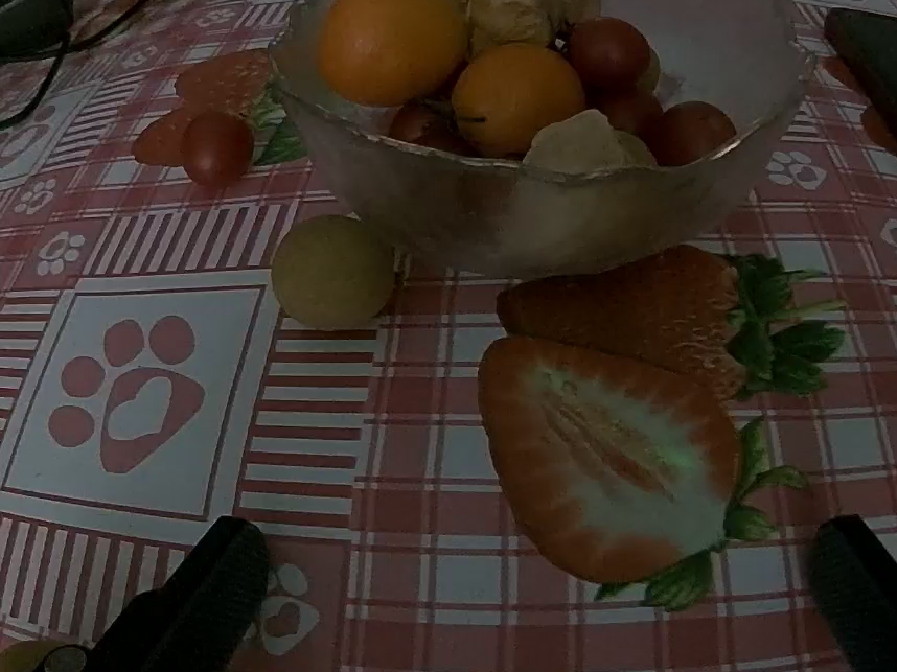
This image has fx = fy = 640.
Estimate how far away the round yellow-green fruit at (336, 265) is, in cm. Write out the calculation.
Physical size ≈ 2.4 cm
Edge pixels: (336, 214), (336, 330)
Size in the image = 330 - 214 = 116 px
Depth = focal length · physical size / size in the image = 640 · 2.4 / 116 = 13.2 cm
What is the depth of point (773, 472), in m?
0.118
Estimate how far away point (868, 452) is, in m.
0.120
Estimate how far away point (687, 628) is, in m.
0.101
